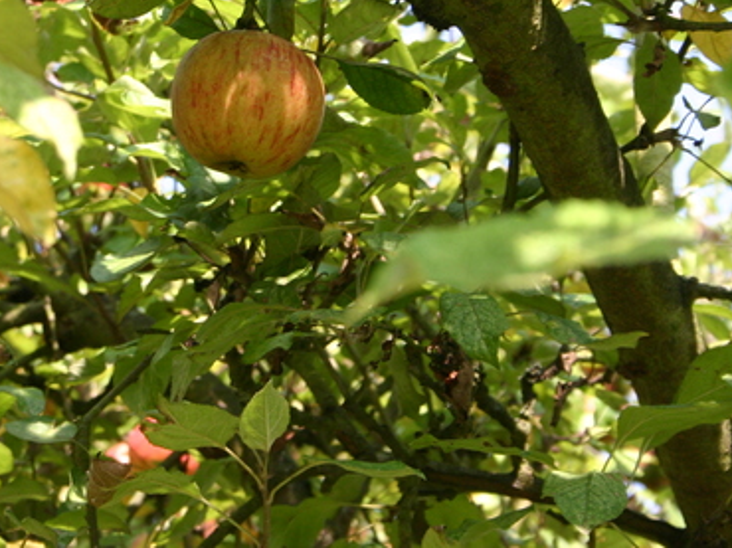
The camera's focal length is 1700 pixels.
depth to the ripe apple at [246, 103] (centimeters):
89.1
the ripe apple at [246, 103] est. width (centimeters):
7.7
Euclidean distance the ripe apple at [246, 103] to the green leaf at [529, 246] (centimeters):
46.2
